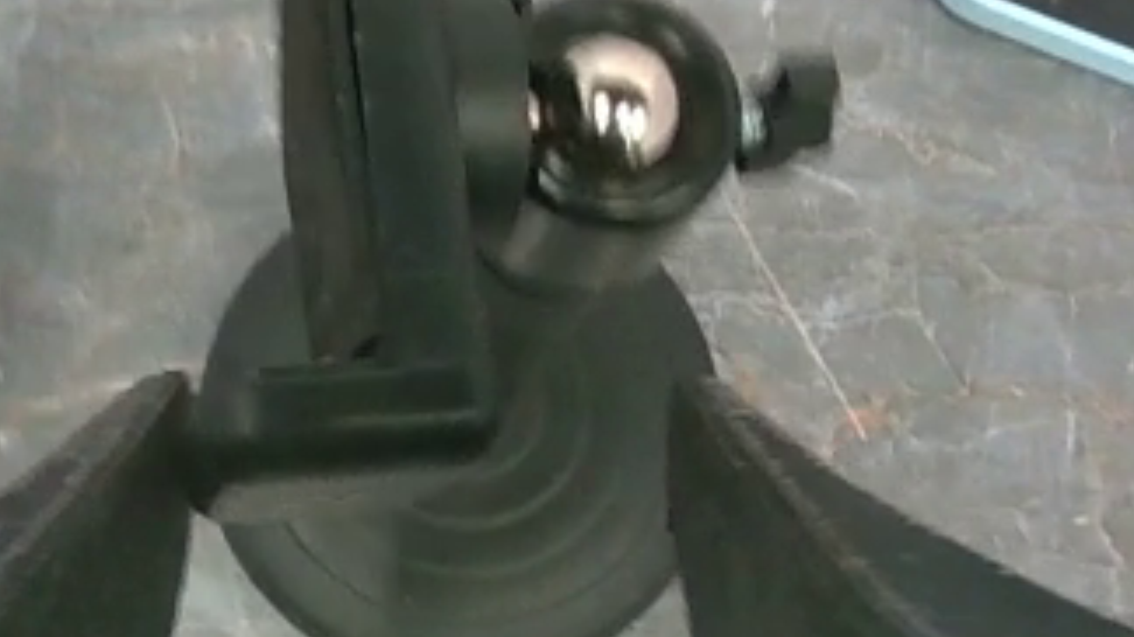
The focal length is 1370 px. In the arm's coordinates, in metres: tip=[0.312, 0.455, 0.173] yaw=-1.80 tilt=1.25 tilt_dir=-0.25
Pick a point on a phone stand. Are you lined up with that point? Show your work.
Phone stand: pixel (442, 369)
Going straight down, the gripper lands at: (431, 407)
Error right in the picture ~ -0.001 m
Error up in the picture ~ -0.006 m (measured in the arm's xy plane; from this camera angle, the point appears above the landing spot)
Picture right, in the arm's axes = (cos(yaw), sin(yaw)) = (cos(-1.80), sin(-1.80)) = (-0.227, -0.974)
Picture up, in the arm's axes = (-sin(yaw), cos(yaw)) = (0.974, -0.227)
Move = error right * picture right + error up * picture up = -0.001 * (-0.227, -0.974) + (-0.006) * (0.974, -0.227) = (-0.006, 0.002) m
New position = tip + move = (0.312, 0.455) + (-0.006, 0.002) = (0.306, 0.457) m
Length of the move = sqrt((-0.006)**2 + 0.002**2) = 0.006 m
Lined up (within 0.02 m)? 0.006 < 0.02, so yes
